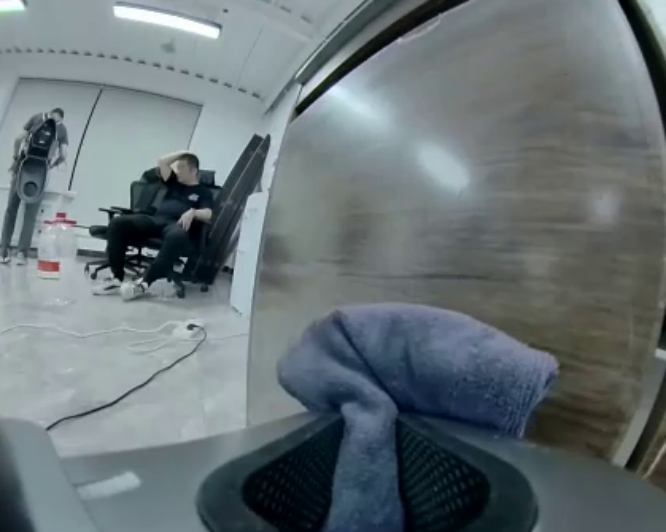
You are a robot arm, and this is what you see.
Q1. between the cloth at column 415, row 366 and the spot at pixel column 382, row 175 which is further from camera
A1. The spot at pixel column 382, row 175

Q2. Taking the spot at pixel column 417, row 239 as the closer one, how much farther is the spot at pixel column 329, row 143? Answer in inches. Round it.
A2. 4 inches

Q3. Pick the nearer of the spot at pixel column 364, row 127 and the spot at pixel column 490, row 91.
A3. The spot at pixel column 490, row 91

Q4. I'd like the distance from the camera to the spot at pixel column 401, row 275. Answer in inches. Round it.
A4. 4 inches

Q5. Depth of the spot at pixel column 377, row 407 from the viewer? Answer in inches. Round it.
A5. 4 inches

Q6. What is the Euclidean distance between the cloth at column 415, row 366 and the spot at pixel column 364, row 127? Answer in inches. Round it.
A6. 6 inches

